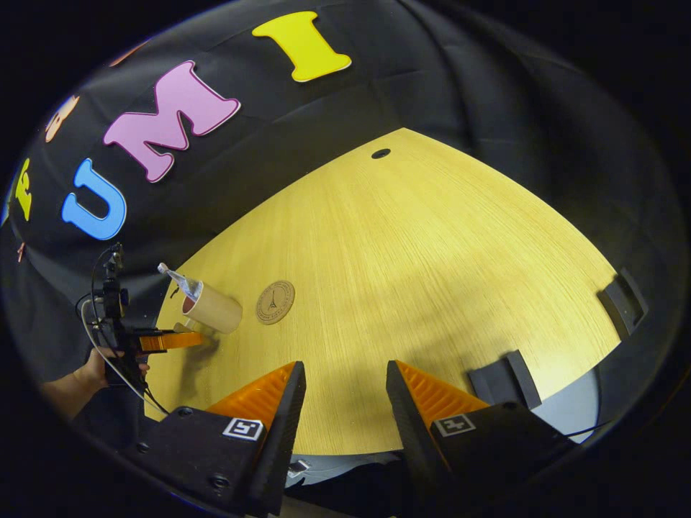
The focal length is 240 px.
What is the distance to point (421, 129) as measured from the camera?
0.566 metres

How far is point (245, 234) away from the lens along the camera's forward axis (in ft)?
2.046

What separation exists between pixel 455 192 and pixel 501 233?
0.117m

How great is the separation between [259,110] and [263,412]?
67.0 cm

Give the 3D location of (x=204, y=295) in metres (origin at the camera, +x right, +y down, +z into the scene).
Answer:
(-0.243, 0.070, 0.342)

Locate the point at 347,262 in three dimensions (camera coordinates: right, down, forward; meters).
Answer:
(0.003, 0.007, 0.343)

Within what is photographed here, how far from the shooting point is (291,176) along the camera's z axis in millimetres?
660

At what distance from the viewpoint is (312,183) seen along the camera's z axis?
611 mm

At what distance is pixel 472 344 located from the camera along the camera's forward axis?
0.604ft

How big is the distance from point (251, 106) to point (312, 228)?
1.374 ft

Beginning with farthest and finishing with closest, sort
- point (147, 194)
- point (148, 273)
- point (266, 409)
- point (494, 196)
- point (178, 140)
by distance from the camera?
point (148, 273) → point (147, 194) → point (178, 140) → point (494, 196) → point (266, 409)

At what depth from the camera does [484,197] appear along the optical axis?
28.5cm

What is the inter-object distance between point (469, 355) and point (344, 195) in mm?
412

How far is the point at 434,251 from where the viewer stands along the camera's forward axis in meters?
0.277

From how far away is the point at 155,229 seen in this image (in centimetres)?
61.1

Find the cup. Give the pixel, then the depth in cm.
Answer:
(212, 308), 34.8 cm

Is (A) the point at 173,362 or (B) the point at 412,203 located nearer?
(B) the point at 412,203

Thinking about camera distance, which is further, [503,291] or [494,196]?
[494,196]
